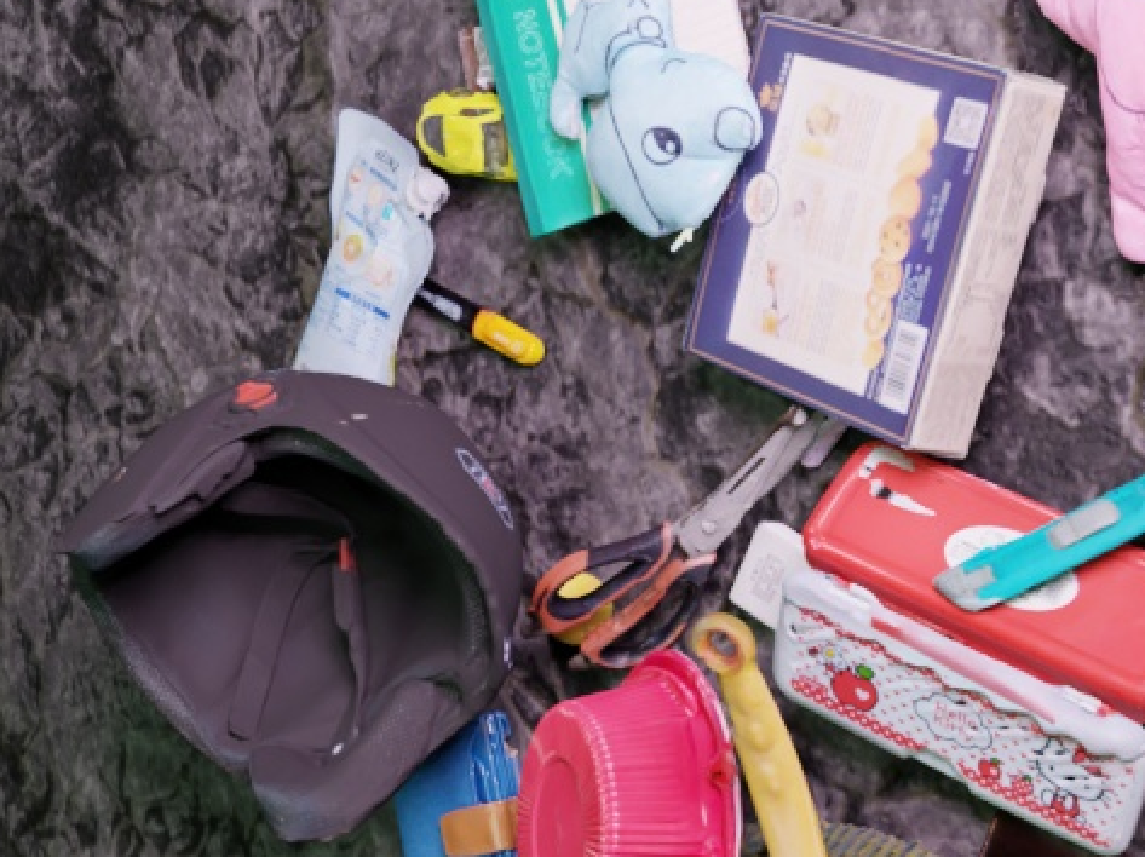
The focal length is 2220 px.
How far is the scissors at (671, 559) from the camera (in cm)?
116.1
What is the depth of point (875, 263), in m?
1.065
